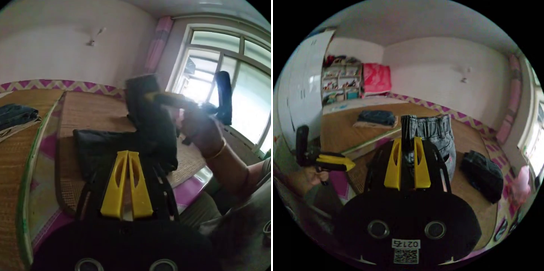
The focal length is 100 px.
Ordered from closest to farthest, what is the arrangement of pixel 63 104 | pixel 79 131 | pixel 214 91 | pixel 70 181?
1. pixel 70 181
2. pixel 79 131
3. pixel 63 104
4. pixel 214 91

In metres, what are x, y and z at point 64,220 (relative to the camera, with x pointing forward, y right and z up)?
(0.157, -0.166, -0.190)

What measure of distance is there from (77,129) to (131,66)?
1.982 meters

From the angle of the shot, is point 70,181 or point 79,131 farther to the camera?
point 79,131

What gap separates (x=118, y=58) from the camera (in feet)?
5.607

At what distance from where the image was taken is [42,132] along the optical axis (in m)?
0.388

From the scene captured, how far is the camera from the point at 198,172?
1.690ft

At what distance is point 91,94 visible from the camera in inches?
61.58

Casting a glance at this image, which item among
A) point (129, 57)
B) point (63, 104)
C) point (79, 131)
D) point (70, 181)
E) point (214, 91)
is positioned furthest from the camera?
point (129, 57)

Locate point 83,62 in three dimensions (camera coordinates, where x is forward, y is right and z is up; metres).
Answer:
(1.457, -0.863, 1.281)

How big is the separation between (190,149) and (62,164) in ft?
2.576

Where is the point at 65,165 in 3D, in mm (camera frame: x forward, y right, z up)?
(289, -229, -91)

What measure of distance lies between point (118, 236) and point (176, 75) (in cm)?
207.5

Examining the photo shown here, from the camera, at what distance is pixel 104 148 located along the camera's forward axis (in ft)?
1.374

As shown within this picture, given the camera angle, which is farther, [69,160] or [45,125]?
[45,125]

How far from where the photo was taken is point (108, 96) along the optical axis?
1.813m

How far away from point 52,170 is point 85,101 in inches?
38.51

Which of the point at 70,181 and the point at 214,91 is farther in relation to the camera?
the point at 214,91

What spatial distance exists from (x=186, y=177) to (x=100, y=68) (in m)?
2.068

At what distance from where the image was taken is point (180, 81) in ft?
5.765

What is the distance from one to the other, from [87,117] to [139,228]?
0.748 metres

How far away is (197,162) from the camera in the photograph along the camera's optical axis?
23.64 inches

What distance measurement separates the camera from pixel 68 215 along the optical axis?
17.2 centimetres
